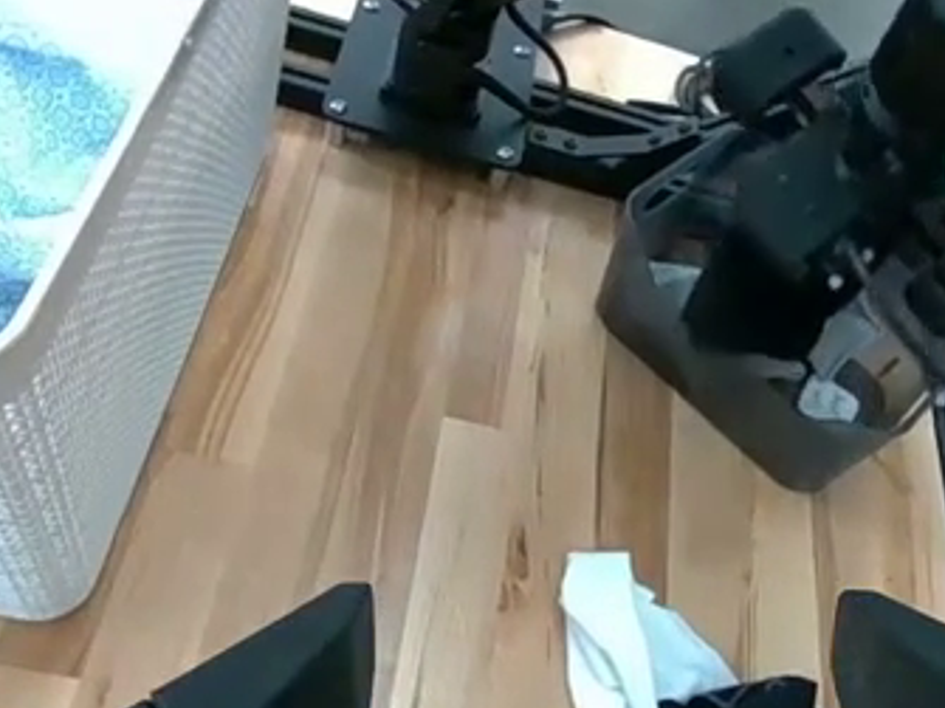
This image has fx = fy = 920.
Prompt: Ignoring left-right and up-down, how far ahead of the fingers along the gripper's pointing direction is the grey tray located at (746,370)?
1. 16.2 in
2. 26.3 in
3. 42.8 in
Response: 1.

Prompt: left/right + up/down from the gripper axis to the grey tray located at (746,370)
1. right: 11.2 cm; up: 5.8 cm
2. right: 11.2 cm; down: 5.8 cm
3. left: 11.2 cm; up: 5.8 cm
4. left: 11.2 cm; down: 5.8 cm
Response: 2.

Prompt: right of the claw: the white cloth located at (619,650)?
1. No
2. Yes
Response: 2.

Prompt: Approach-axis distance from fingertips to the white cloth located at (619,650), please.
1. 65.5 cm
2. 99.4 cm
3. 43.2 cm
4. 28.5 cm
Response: 4.

